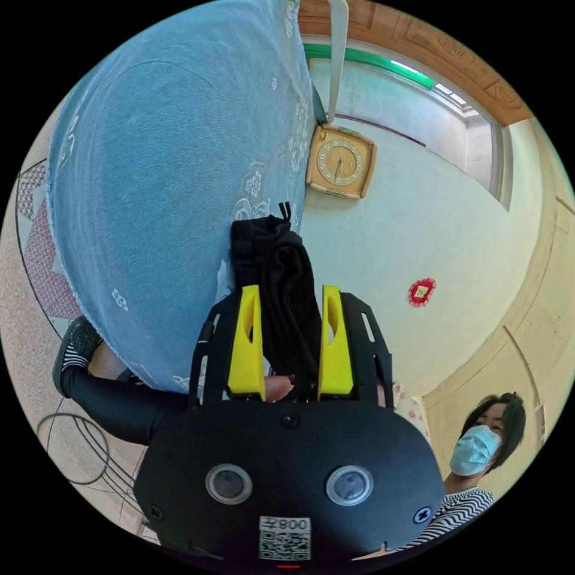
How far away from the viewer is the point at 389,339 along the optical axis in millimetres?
1402

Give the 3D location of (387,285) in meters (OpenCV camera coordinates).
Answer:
(0.716, -0.061, 1.123)

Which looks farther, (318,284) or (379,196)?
(318,284)

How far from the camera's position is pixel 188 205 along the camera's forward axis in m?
0.111

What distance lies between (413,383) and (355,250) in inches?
85.31

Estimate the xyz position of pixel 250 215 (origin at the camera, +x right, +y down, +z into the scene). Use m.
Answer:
(-0.059, -0.116, 0.231)

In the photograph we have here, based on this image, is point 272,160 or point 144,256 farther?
point 272,160

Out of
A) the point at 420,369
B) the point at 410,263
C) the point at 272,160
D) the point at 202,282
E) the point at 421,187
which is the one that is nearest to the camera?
the point at 202,282

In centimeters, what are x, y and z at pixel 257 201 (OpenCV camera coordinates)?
(-5.2, -14.9, 24.9)

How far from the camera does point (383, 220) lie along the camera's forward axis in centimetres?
88.9

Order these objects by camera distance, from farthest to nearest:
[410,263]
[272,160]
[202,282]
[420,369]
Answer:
[420,369] > [410,263] > [272,160] > [202,282]

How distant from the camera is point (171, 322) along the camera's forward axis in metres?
0.129

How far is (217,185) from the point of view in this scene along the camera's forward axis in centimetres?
13.7

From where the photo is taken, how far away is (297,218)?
77.5 cm

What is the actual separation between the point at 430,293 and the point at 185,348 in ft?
5.166

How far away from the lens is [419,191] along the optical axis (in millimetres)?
741

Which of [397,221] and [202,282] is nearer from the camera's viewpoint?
[202,282]

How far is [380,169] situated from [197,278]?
1.092 metres

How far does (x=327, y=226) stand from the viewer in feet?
3.189

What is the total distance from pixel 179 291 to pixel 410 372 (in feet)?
7.972

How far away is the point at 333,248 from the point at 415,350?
1.442 m

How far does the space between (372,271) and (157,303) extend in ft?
3.930

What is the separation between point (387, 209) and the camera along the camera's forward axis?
0.852 metres
